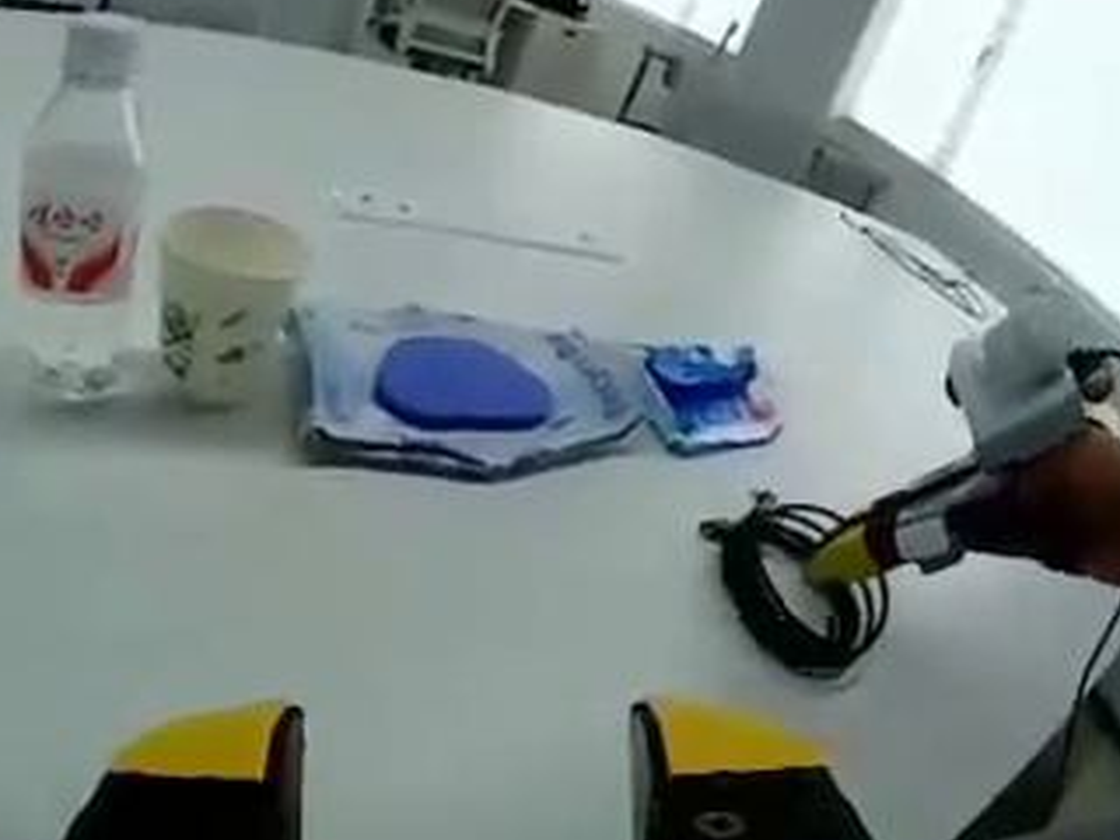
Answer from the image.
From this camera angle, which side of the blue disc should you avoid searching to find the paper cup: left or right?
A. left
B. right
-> B
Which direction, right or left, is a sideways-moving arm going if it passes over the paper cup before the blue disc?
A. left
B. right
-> B
